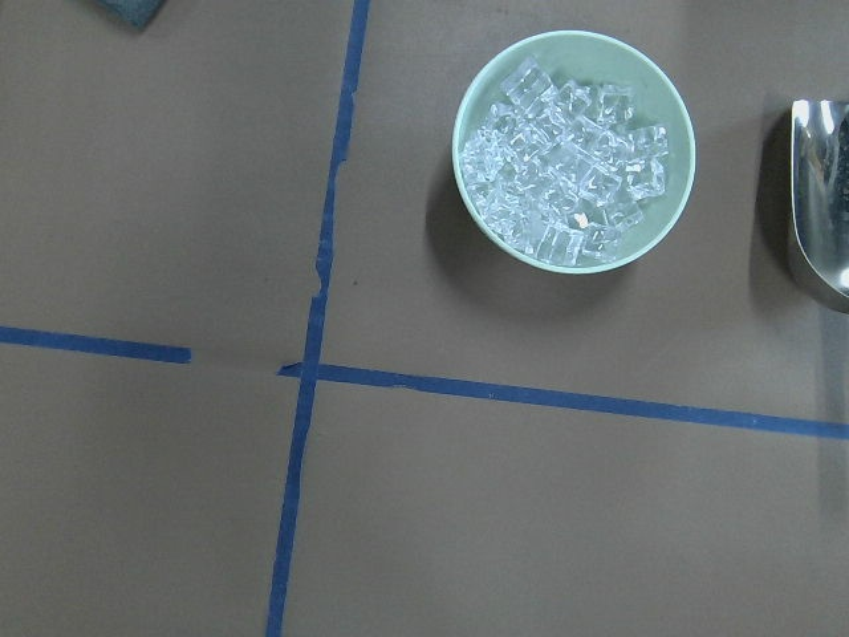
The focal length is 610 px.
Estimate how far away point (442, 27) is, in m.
0.39
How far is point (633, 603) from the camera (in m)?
0.38
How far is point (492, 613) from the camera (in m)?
0.37
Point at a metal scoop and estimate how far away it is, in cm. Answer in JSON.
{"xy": [823, 199], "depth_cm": 37.9}
